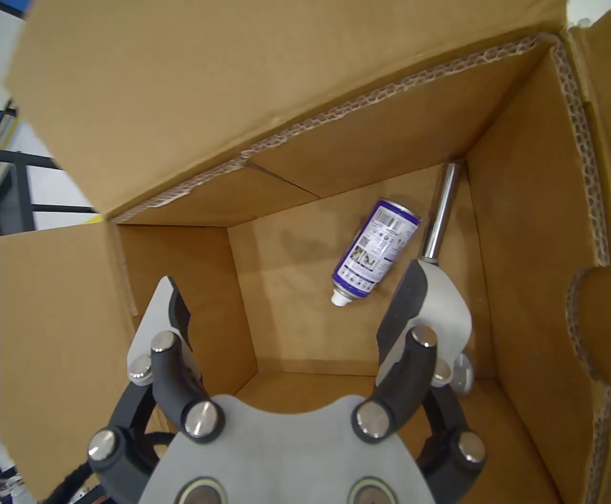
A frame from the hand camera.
Prompt: Order the spot at <208, 336> and the spot at <88, 425> by distance to the camera: which is closest? Reply in plain English.
Response: The spot at <88, 425> is closer to the camera.

Prompt: Along the viewing direction, how far away is the spot at <423, 174>? Roughly is fine. Reply in plain English.
Response: It's roughly 23 centimeters from the lens.

Prompt: Depth reading at the spot at <454, 48>? Roughly is fine. Reply in plain English.
Response: Somewhere near 8 centimeters.

Prompt: depth from camera for the spot at <307, 66>
Roughly is fine. Reply in plain English.
Response: Depth: 10 centimeters.

Prompt: Estimate the distance between the camera and the spot at <474, 322>. Roughly is fine. Reply in plain English.
Response: It's roughly 22 centimeters from the lens.

